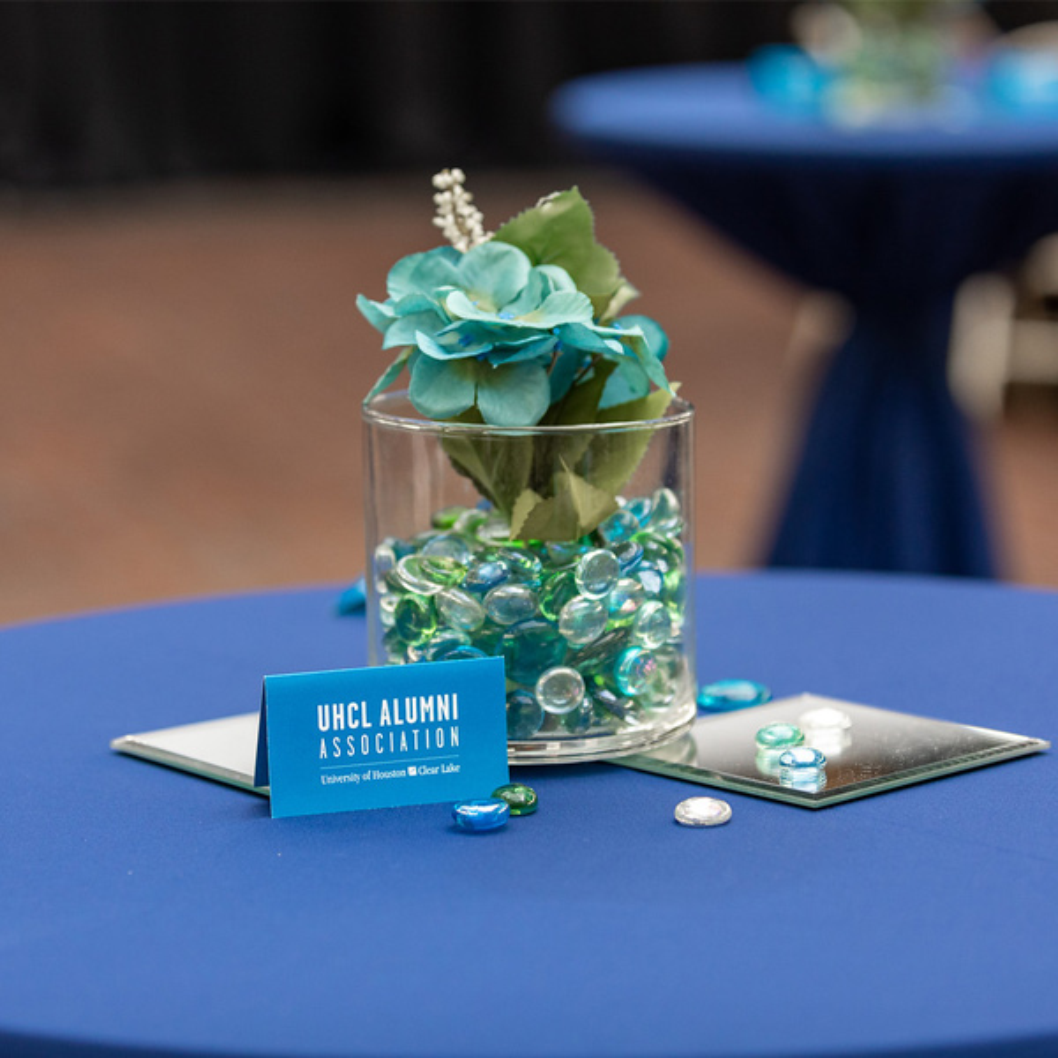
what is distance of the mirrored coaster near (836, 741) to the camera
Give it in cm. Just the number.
109.6

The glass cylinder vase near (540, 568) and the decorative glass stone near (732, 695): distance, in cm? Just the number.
13.3

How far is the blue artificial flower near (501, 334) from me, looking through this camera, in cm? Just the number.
105.7

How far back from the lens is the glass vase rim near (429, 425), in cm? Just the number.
108.2

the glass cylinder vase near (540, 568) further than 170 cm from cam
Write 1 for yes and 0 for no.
0

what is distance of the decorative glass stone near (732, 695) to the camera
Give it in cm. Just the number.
116.1

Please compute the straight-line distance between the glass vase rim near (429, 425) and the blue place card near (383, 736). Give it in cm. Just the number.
12.1

